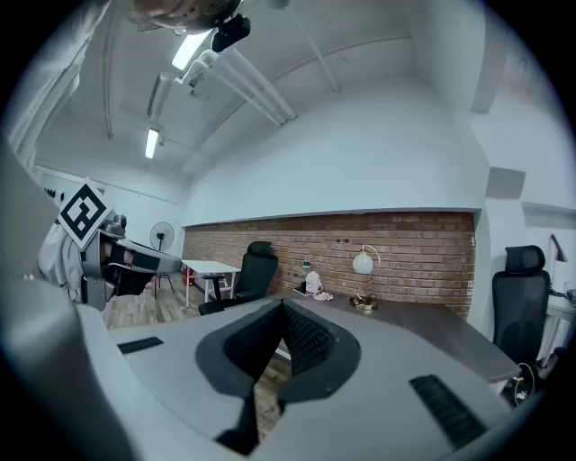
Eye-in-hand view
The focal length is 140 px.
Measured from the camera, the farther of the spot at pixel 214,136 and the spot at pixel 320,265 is the spot at pixel 214,136.
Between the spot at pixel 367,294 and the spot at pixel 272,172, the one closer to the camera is the spot at pixel 367,294.
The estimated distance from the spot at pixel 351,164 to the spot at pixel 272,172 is 0.90 m.
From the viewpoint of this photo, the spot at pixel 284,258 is 1.38 m away.
